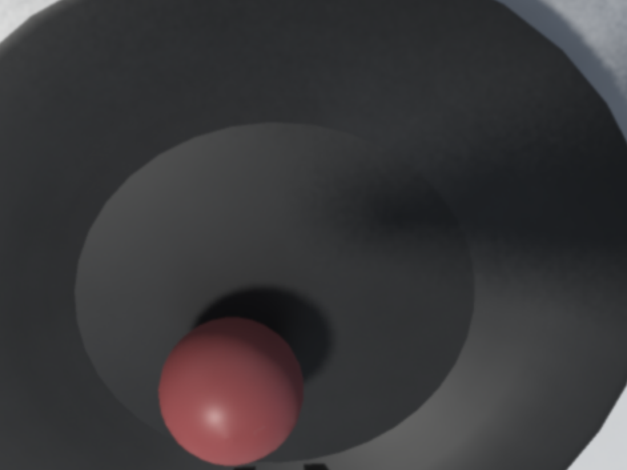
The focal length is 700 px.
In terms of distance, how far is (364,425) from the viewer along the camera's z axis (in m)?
0.245

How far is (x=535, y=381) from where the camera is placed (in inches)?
9.04

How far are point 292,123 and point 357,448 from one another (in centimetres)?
12.2

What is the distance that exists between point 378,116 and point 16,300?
0.392 feet

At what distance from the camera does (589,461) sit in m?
0.265

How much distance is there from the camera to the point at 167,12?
0.166m

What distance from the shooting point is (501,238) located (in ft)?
0.693

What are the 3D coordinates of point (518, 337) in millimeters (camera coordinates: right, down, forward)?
(65, 33, 226)

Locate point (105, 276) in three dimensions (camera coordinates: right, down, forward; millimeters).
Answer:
(-63, 13, 212)

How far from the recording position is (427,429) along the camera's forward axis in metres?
0.244

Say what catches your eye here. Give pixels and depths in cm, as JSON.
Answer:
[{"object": "plate", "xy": [286, 208], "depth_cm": 20.6}, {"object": "ball", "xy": [230, 390], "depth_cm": 18.7}]

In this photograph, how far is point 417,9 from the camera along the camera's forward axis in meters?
0.169

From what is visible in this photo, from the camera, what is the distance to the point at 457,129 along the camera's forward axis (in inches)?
7.58

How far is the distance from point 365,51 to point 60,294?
116 mm

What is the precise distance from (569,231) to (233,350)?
101 millimetres

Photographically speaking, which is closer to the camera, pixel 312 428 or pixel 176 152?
pixel 176 152
